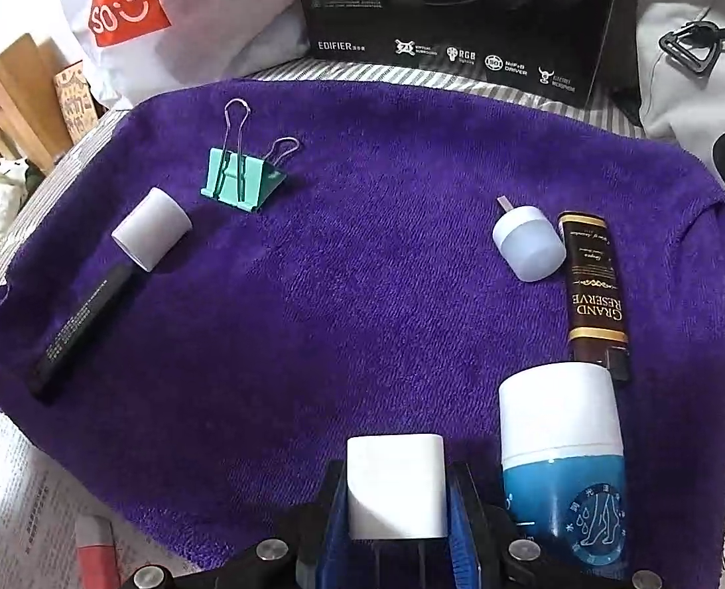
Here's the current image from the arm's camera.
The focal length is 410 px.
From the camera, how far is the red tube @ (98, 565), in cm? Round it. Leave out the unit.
11
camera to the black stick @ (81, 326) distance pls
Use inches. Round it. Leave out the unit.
6
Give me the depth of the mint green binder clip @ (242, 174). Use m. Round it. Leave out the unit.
0.19
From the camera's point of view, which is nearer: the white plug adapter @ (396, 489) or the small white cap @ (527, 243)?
white plug adapter
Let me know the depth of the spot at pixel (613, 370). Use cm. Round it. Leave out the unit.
12
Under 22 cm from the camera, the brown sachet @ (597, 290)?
yep
